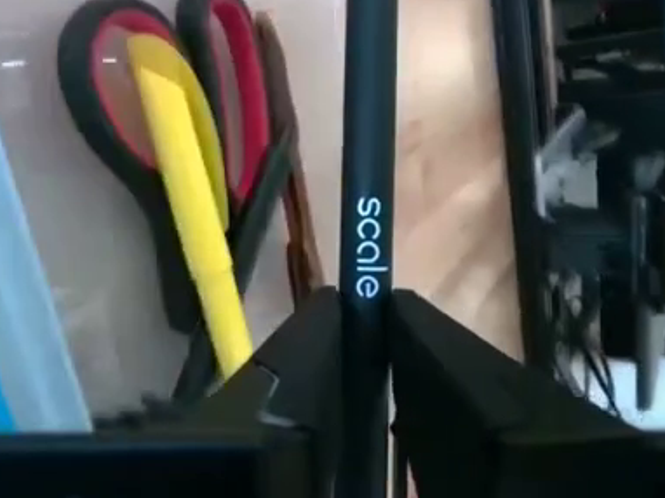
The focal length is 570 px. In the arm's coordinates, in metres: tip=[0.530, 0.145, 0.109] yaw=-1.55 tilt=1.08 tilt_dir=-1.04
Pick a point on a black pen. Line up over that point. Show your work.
Black pen: pixel (364, 173)
Where the gripper would land: (88, 301)
Offset right in the picture ≈ -0.011 m, ignoring height (the point only appears right of the landing spot because of the viewpoint)
Offset up in the picture ≈ 0.026 m
Picture right, in the arm's axes = (cos(yaw), sin(yaw)) = (cos(-1.55), sin(-1.55)) = (0.021, -1.000)
Picture up, in the arm's axes = (-sin(yaw), cos(yaw)) = (1.000, 0.021)
Move = offset right × picture right + offset up × picture up = -0.011 × (0.021, -1.000) + 0.026 × (1.000, 0.021) = (0.026, 0.012) m
New position = tip + move = (0.530, 0.145) + (0.026, 0.012) = (0.556, 0.157) m
Length of the move = √(0.026² + 0.012²) = 0.029 m
Already lined up (within 0.02 m)? 0.029 ≥ 0.02, so no
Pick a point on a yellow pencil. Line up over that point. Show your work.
Yellow pencil: pixel (187, 194)
Where the gripper would land: (88, 301)
Offset right in the picture ≈ 0.009 m
Offset up in the picture ≈ 0.029 m
Picture right, in the arm's axes = (cos(yaw), sin(yaw)) = (cos(-1.55), sin(-1.55)) = (0.021, -1.000)
Picture up, in the arm's axes = (-sin(yaw), cos(yaw)) = (1.000, 0.021)
Move = offset right × picture right + offset up × picture up = 0.009 × (0.021, -1.000) + 0.029 × (1.000, 0.021) = (0.029, -0.008) m
New position = tip + move = (0.530, 0.145) + (0.029, -0.008) = (0.559, 0.137) m
Length of the move = √(0.029² + (-0.008)²) = 0.030 m
Already lined up (within 0.02 m)? 0.030 ≥ 0.02, so no
